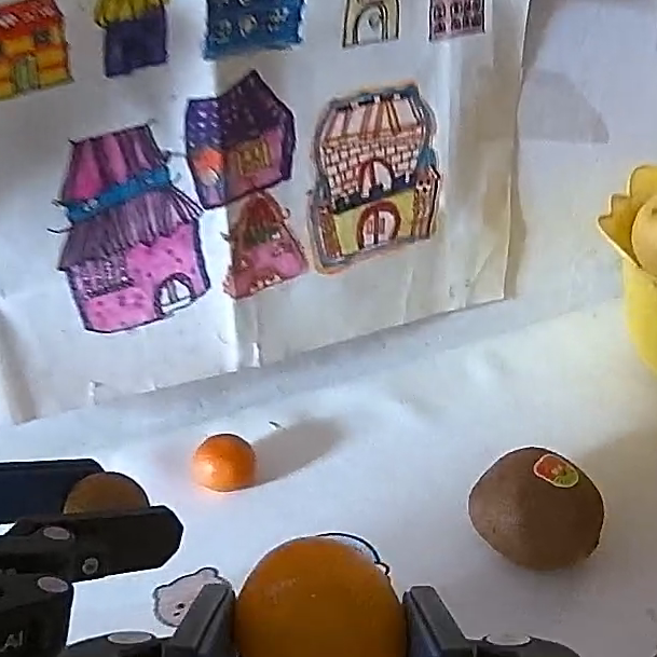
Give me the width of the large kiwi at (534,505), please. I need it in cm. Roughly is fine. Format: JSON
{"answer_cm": 6}

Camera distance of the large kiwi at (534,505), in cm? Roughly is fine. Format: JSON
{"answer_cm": 36}

